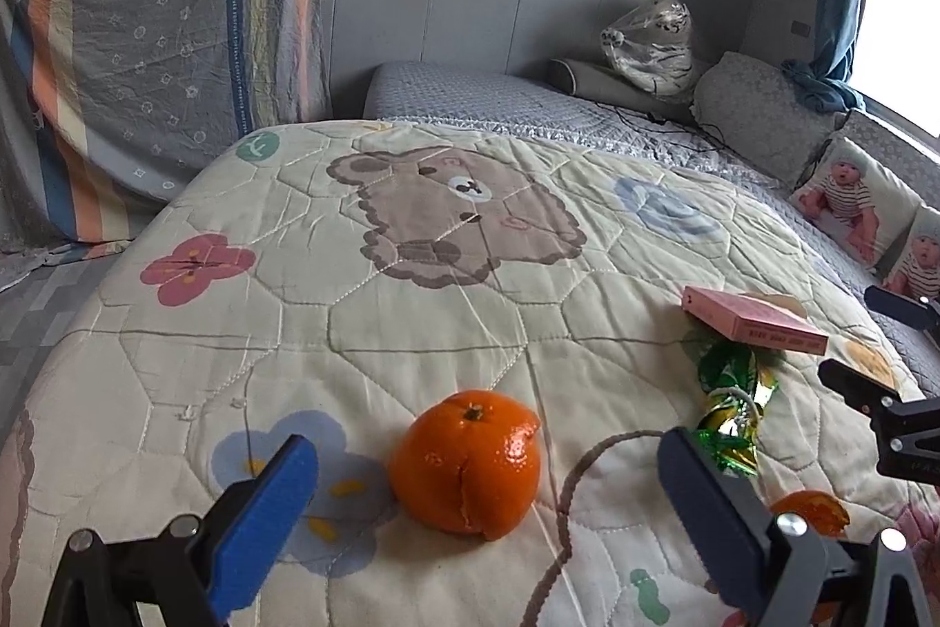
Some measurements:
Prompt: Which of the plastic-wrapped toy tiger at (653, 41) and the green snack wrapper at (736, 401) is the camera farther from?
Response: I'd go with the plastic-wrapped toy tiger.

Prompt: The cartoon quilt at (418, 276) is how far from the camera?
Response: That's 25.9 cm.

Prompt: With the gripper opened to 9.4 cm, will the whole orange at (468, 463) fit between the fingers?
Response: yep

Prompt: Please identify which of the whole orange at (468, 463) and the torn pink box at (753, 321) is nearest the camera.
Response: The closer one is the whole orange.

